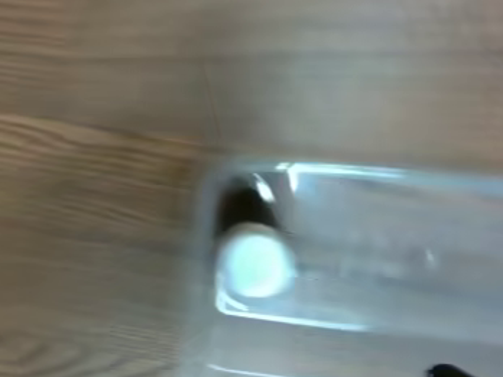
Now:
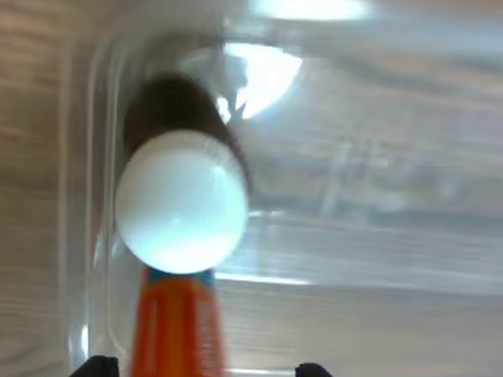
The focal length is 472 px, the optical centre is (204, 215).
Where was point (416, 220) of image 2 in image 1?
[406, 289]
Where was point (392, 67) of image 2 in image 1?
[387, 183]
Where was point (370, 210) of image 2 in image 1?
[372, 279]
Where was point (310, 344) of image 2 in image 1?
[325, 376]
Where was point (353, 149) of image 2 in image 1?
[359, 236]
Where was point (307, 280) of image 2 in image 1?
[324, 327]
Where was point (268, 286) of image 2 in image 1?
[295, 330]
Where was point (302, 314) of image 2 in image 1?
[320, 352]
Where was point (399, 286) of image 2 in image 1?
[394, 337]
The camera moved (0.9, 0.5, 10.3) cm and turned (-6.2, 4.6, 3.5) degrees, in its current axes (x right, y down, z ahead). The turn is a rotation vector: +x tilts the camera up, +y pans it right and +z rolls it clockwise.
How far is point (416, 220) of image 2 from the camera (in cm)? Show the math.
In image 1: (406, 289)
Lens distortion: small
With the camera's turn undone = (406, 289) rotated by (6.2, -4.6, -3.5) degrees = (363, 225)
Disparity in x = 363 - 416 = -53 px
Pixels from centre = 363 - 204 = 159 px
Depth = (focal length * move right - pixels from centre * move ahead) / disparity = (472 * 0.9 - 159 * 10.3) / (-53) = (424.8 - 1637.7) / (-53) = -1212.9 / (-53) = 22.9 cm
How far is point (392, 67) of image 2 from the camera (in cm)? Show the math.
In image 1: (387, 183)
Lens distortion: small
With the camera's turn undone = (387, 183) rotated by (6.2, -4.6, -3.5) degrees = (343, 123)
Disparity in y = 123 - 67 = 56 px
Pixels from centre = 123 - 215 = -92 px
Depth = (focal length * move down - pixels from centre * move ahead) / disparity = (472 * 0.5 - (-92) * 10.3) / 56 = (236 - (-947.6)) / 56 = 1183.6 / 56 = 21.1 cm
